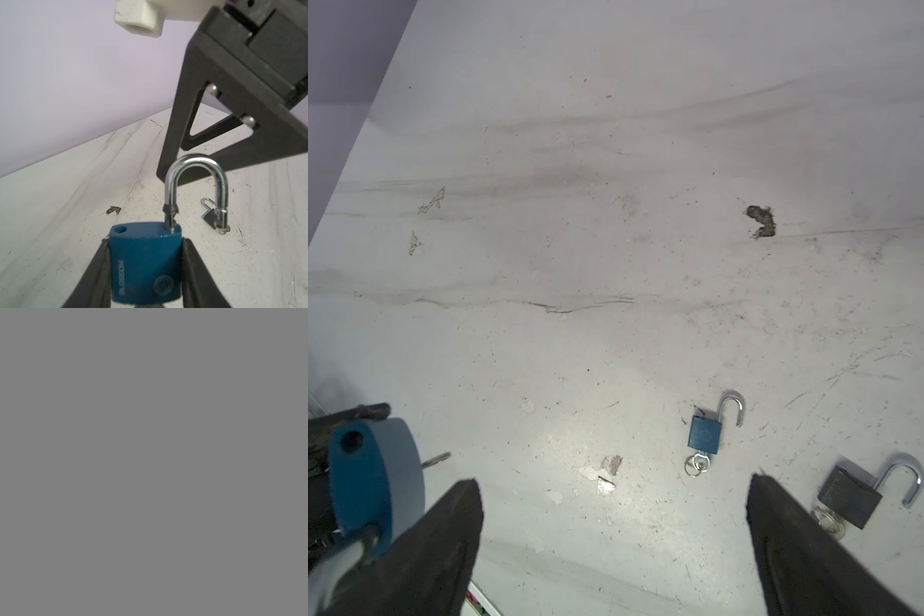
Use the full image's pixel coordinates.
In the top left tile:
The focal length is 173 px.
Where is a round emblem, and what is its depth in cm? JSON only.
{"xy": [163, 285], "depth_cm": 8.4}
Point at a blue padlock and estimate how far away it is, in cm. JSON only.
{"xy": [145, 263], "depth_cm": 8.3}
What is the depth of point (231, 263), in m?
0.296
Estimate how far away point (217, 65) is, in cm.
7.3
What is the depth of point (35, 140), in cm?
50.4
